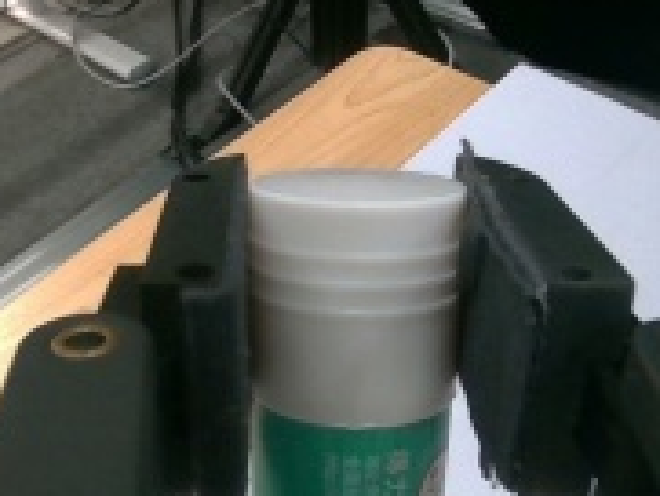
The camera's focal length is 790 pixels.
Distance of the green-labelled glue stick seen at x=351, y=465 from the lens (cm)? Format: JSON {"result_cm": 9.5}
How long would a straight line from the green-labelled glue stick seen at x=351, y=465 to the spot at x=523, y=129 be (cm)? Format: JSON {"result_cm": 35.2}
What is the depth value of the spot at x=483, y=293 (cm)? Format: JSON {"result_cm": 9.4}
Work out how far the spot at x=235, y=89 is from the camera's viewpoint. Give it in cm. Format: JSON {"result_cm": 141.2}
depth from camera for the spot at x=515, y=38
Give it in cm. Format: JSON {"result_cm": 135.2}
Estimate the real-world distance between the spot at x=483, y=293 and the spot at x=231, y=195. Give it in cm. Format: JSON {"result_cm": 3.3}
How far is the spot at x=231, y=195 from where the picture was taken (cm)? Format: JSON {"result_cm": 10.0}
